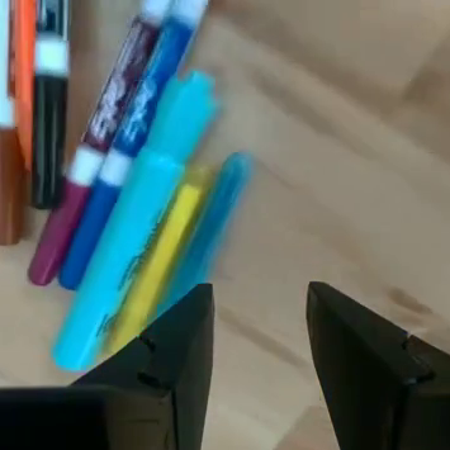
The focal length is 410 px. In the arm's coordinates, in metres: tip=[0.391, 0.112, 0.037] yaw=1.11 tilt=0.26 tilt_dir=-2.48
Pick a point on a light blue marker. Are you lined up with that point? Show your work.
Light blue marker: pixel (135, 222)
Spot straight below the gripper: (285, 244)
Gap right in the image ~ -0.054 m
Gap up in the image ~ 0.009 m
Image right, in the arm's axes = (cos(yaw), sin(yaw)) = (cos(1.11), sin(1.11)) = (0.445, 0.896)
Image up, in the arm's axes = (-sin(yaw), cos(yaw)) = (-0.896, 0.445)
Move = gap right * image right + gap up * image up = -0.054 * (0.445, 0.896) + 0.009 * (-0.896, 0.445) = (-0.032, -0.044) m
Target = tip + move = (0.391, 0.112) + (-0.032, -0.044) = (0.359, 0.068) m
Length of the move = sqrt((-0.032)**2 + (-0.044)**2) = 0.054 m
Lined up (within 0.02 m)? 0.054 >= 0.02, so no
